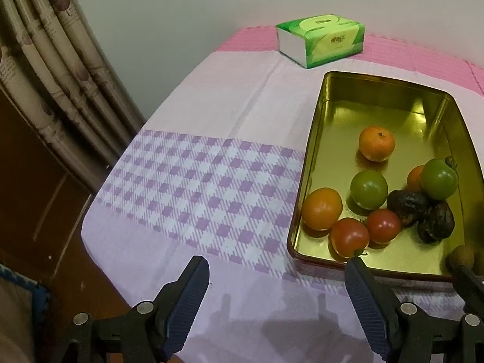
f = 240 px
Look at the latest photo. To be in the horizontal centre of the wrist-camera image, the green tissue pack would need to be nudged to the left.
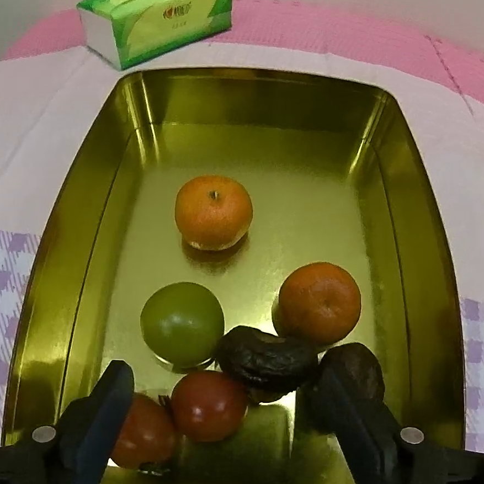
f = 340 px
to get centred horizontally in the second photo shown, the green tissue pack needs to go right.
